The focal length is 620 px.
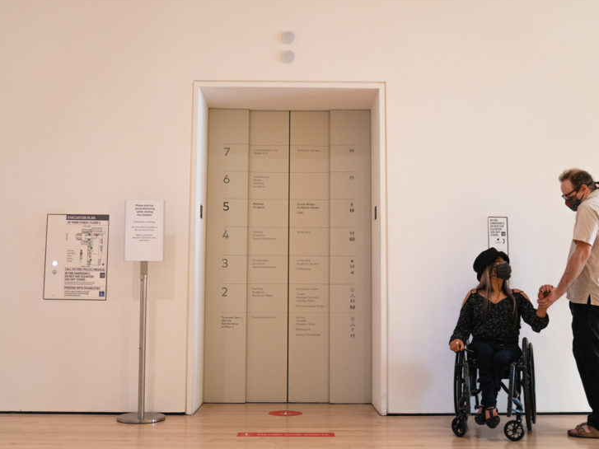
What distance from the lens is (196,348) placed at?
5.02 meters

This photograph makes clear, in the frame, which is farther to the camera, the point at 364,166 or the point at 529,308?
the point at 364,166

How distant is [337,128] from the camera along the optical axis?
559 centimetres

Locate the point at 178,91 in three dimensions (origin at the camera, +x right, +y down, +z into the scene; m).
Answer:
(-0.98, -1.08, 5.05)

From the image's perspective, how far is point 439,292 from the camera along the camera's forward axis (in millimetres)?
4908

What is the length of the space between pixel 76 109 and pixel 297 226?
208 centimetres

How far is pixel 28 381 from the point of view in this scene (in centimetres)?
487

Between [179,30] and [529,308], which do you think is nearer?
[529,308]

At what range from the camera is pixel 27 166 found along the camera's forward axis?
5.02 metres

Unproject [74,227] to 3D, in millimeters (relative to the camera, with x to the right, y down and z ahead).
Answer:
(-1793, 27, 4970)

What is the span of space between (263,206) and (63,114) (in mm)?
1821

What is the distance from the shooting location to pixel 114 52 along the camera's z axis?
5090 mm

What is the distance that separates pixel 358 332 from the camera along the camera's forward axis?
17.7 ft

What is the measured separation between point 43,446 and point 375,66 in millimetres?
3662

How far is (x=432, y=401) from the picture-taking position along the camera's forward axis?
4.83 metres

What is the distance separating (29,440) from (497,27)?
183 inches

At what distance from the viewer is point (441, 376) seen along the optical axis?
4.84 m

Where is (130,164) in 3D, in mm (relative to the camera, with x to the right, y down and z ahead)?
(-1355, -482, 5004)

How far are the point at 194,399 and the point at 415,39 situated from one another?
11.2ft

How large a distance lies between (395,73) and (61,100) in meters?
2.72
